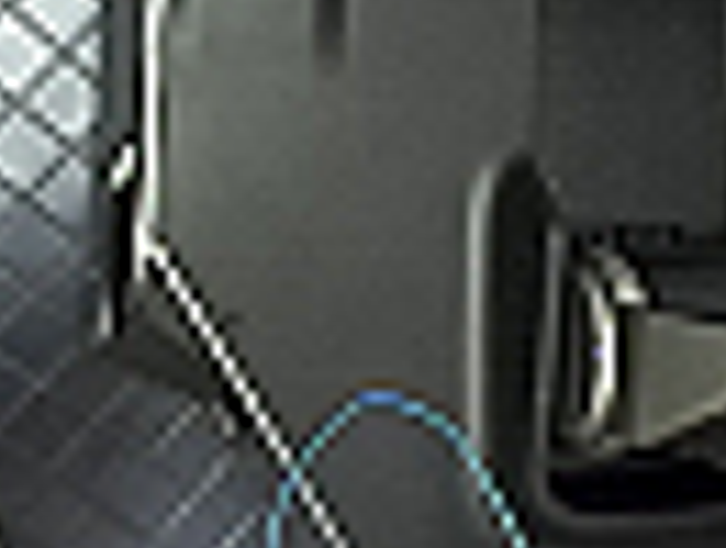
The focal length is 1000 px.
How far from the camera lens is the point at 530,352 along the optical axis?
597 millimetres

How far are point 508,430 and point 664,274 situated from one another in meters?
0.136

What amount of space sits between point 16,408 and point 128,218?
0.307 metres

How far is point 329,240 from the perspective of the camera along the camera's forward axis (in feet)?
1.944

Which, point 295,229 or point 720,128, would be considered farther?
point 720,128

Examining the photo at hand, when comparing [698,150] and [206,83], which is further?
[698,150]

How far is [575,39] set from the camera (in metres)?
0.674

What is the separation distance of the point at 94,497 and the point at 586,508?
443 mm

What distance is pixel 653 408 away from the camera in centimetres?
52.1

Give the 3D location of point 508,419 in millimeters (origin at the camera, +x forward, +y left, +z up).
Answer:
(608, -90, -89)

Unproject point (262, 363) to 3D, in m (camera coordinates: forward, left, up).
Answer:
(0.580, 0.053, -0.049)

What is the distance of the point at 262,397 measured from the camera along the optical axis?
579 mm

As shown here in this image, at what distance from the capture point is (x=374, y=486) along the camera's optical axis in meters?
0.597

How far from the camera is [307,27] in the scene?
0.592 m

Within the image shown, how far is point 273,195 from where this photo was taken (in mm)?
584

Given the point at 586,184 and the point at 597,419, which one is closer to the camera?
the point at 597,419

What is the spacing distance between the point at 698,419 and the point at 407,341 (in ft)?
0.602

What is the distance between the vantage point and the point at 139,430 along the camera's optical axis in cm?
88.3

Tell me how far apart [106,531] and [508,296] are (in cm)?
45.3

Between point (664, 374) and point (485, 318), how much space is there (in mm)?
131

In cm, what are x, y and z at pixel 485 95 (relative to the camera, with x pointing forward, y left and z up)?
(62.0, -7.8, 11.2)
